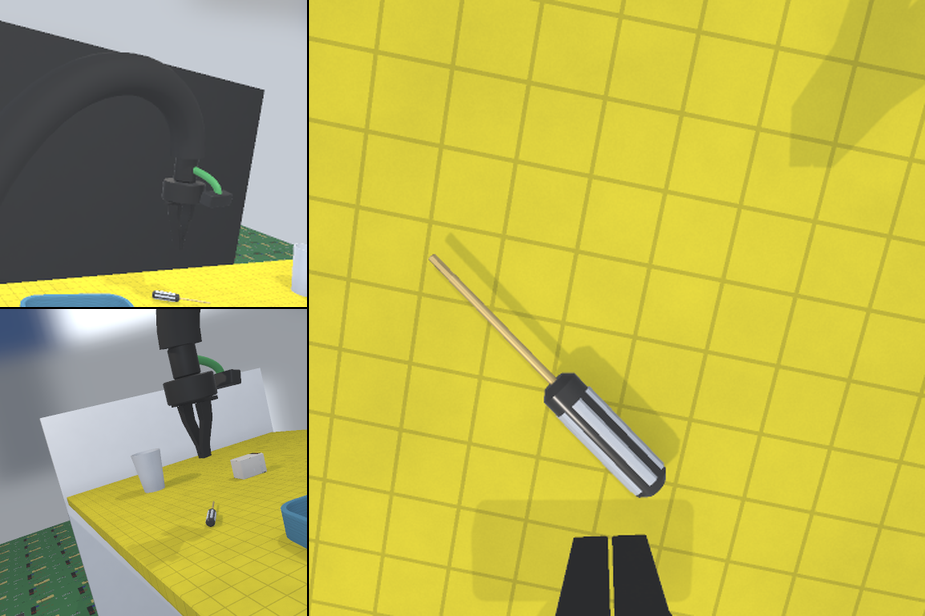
Q: How far is the screwdriver at pixel <582, 412> from where the picture was taken? In cm, please. No need to be exact.
A: 21
Q: I want to know how far the spot at <642, 415> is from the camera. In cm, please. No need to be exact.
A: 23
Q: Please give distance of the screwdriver at pixel <582, 412> from the spot at <451, 607>. In cm, please. No need to be exact.
A: 11
Q: Report the depth value at the spot at <747, 279>. In cm, please. No need to be exact.
A: 22
Q: What's the camera's distance to the spot at <637, 309>? In cm, please. No need to be exact.
A: 22
Q: Give the depth of the spot at <403, 606> relative to the camera. In cm, please. No need to be exact.
A: 24
Q: depth from camera for the spot at <578, 611>
In cm, please. No need to be exact.
A: 9
